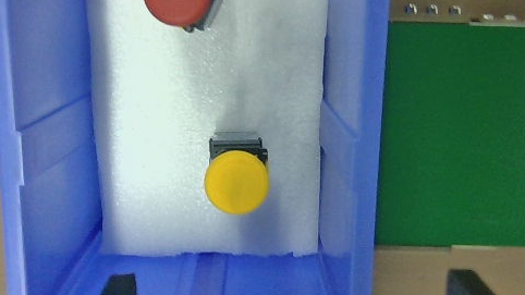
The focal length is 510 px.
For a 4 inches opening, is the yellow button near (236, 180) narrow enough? Yep.
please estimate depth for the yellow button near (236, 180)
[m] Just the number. 0.303
